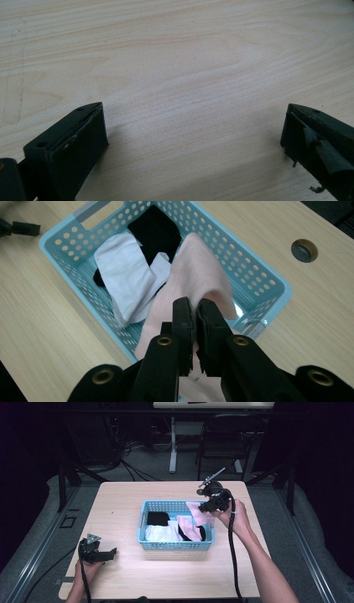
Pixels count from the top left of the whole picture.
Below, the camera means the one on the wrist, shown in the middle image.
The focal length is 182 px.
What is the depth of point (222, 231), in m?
0.256
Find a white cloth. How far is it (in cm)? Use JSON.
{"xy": [125, 272], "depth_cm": 30.2}
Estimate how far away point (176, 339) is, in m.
0.072
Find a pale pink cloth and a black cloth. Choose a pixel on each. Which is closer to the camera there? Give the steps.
Pale pink cloth: pixel (195, 281), depth ≈ 11.2 cm
Black cloth: pixel (157, 229), depth ≈ 34.0 cm
Comparison: 11.2 < 34.0
Closer: pale pink cloth
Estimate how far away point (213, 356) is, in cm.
7.7
